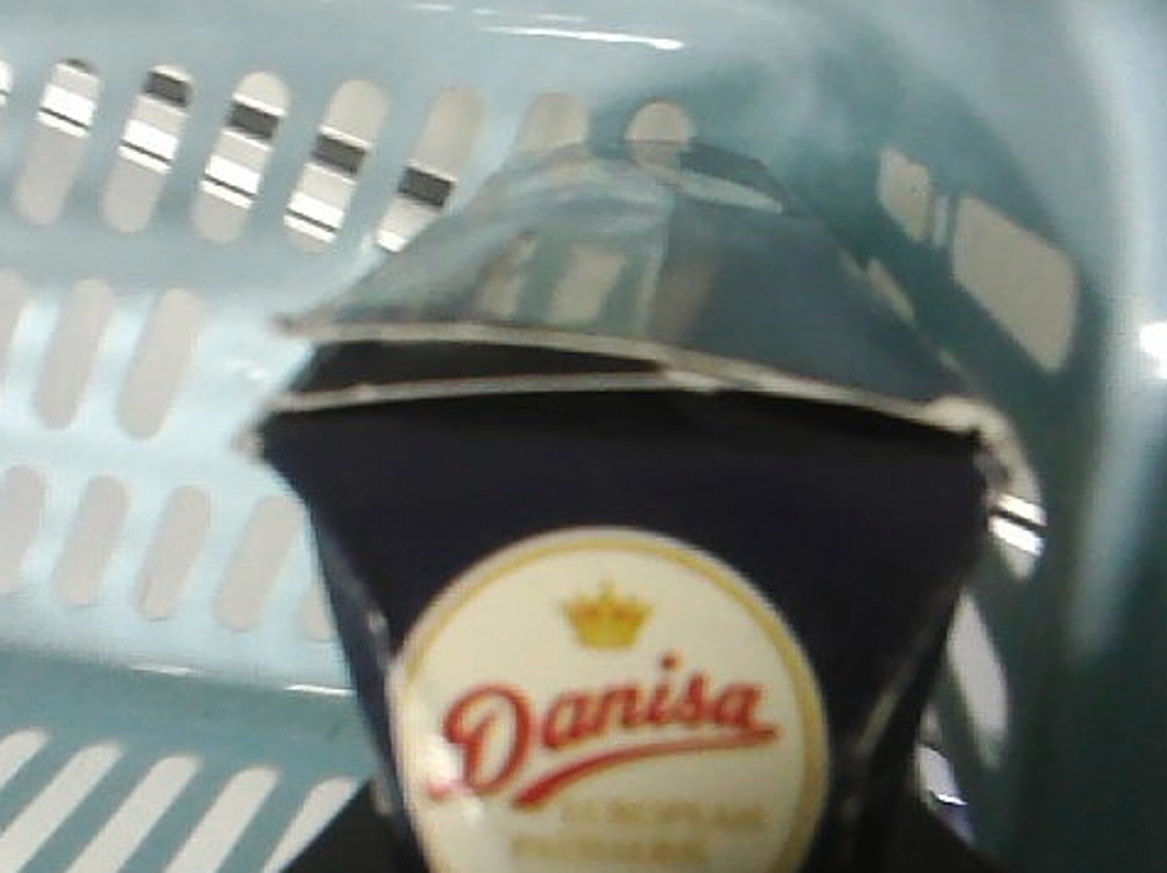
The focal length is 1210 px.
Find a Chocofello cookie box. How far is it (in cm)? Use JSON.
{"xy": [647, 490], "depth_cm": 7.1}
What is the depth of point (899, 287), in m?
0.174
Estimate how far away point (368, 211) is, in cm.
23.1
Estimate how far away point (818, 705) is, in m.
0.071
